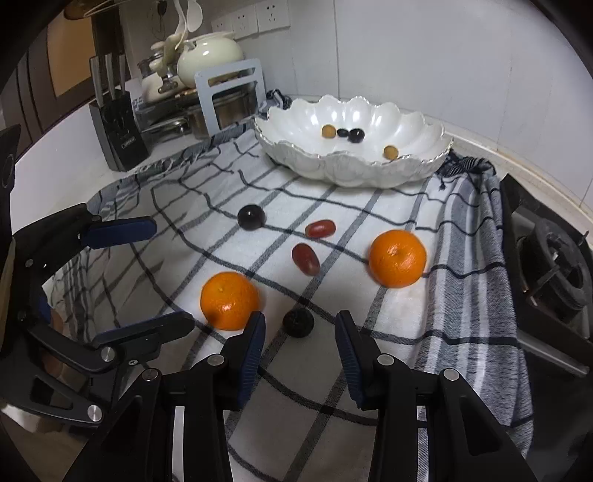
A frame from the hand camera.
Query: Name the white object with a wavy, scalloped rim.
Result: A bowl
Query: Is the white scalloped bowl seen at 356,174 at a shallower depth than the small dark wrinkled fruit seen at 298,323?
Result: No
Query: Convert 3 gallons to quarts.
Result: 12 quarts
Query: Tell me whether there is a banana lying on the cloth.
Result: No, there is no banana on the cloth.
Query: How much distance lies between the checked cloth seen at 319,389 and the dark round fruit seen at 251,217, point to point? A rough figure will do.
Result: Roughly 17 cm
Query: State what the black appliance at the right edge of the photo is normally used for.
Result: Cooking food
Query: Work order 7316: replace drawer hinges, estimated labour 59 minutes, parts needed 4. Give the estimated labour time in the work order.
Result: 59 minutes
